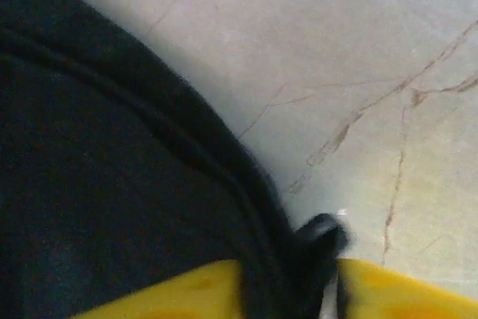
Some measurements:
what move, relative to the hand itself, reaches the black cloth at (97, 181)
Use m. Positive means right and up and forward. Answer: -0.048, 0.012, 0.021
